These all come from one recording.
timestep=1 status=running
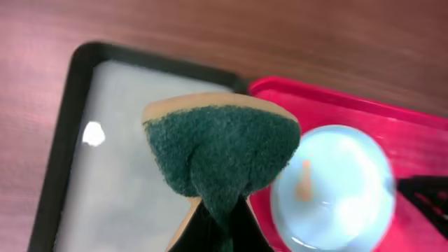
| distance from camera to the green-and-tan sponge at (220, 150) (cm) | 8 |
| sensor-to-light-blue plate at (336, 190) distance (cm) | 32 |
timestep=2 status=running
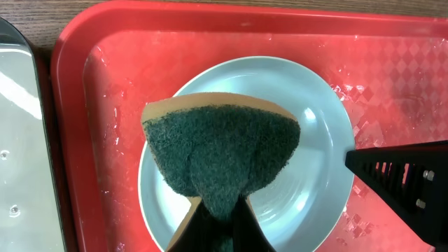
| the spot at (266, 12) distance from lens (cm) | 17 |
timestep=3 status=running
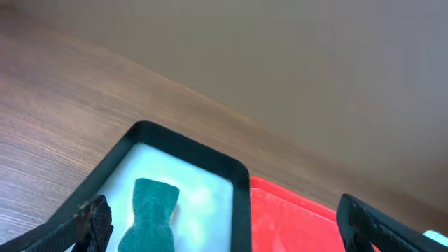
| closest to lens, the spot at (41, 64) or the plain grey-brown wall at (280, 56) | spot at (41, 64) |
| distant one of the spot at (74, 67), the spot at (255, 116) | spot at (255, 116) |
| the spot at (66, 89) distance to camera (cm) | 38 |
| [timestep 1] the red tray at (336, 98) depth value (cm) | 31 |
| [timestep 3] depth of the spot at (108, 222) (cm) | 9 |
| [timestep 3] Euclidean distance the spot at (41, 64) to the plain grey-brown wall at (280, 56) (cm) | 50 |
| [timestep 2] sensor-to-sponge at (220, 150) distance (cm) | 8 |
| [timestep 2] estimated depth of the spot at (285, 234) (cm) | 22 |
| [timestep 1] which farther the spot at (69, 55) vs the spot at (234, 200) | spot at (69, 55) |
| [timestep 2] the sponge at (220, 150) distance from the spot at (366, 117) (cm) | 21 |
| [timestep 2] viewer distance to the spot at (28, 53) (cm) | 14 |
